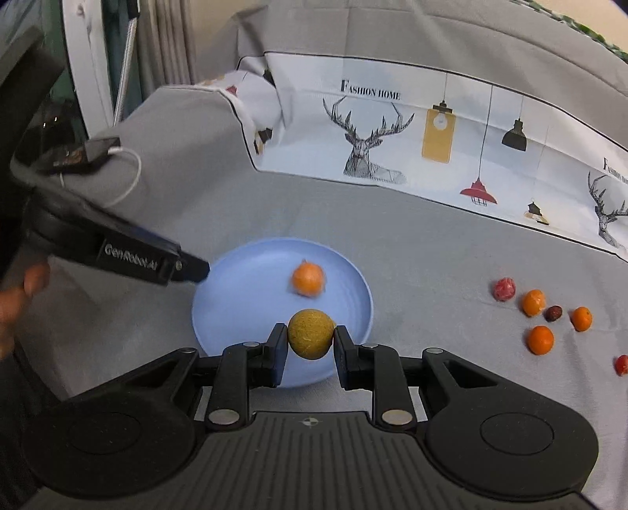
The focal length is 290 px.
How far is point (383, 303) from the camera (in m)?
0.345
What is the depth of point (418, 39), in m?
0.436
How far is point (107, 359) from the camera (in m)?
0.269
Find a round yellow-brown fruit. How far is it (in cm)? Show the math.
Location: (310, 328)
Endpoints: (305, 358), (315, 309)
Apparent span = sqrt((315 - 305)^2 + (358 - 309)^2) = 50 px
Actual span: about 2.4 cm
Distance = focal length * actual span / apparent span = 290 * 2.4 / 50 = 13.9 cm
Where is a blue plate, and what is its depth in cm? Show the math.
Location: (247, 293)
Endpoints: (193, 300), (368, 286)
Apparent span = sqrt((368 - 193)^2 + (300 - 286)^2) = 176 px
Actual span: about 20.2 cm
Distance = focal length * actual span / apparent span = 290 * 20.2 / 176 = 33.3 cm
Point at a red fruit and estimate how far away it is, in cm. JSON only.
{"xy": [504, 289], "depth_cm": 33.1}
